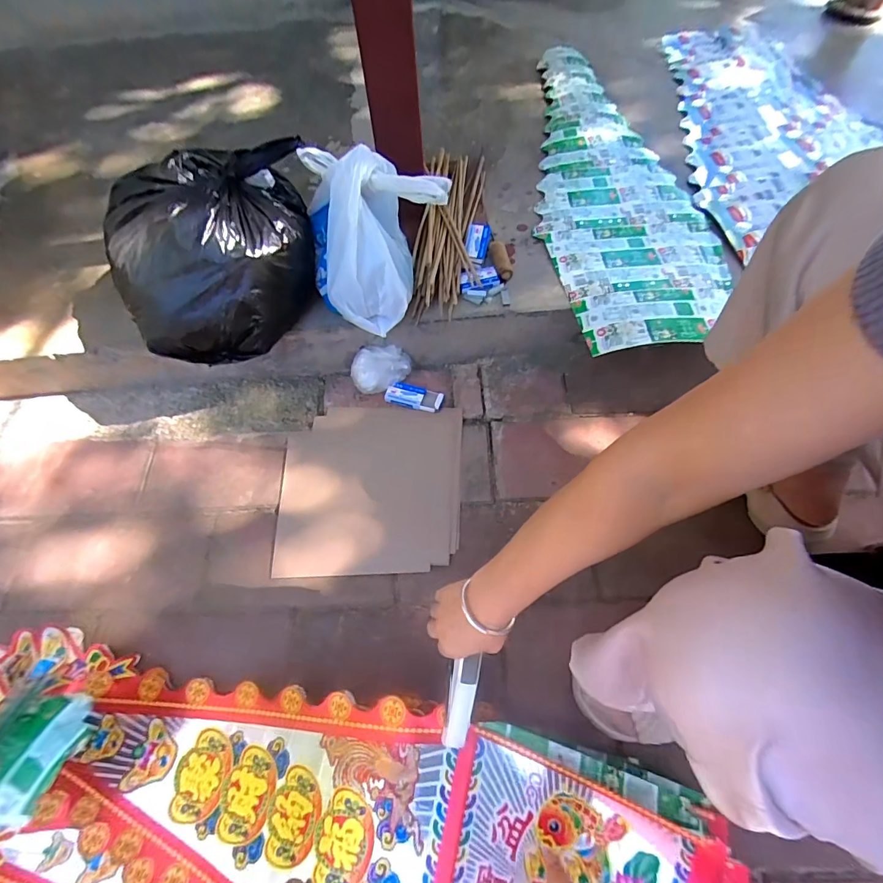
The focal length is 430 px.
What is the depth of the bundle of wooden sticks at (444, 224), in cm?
81.1
